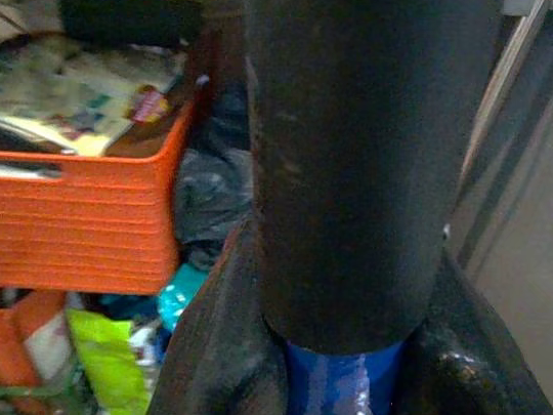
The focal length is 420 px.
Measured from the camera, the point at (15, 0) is 0.683 m away.
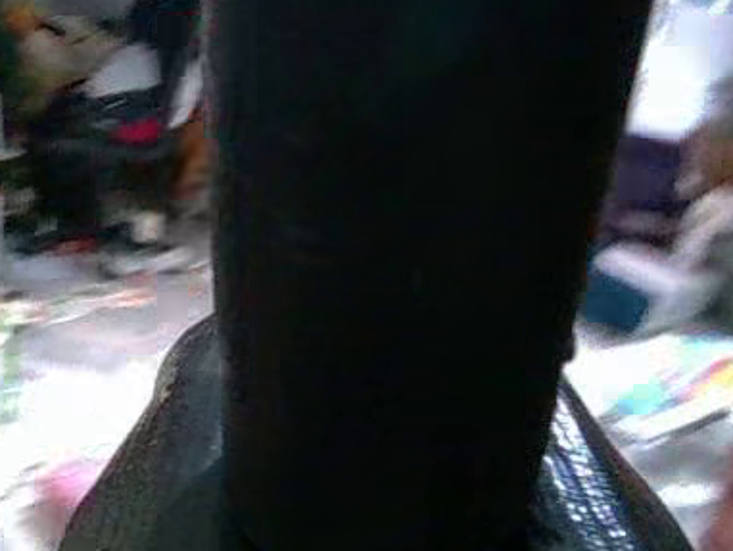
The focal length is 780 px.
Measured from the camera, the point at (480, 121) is 0.055 m away.
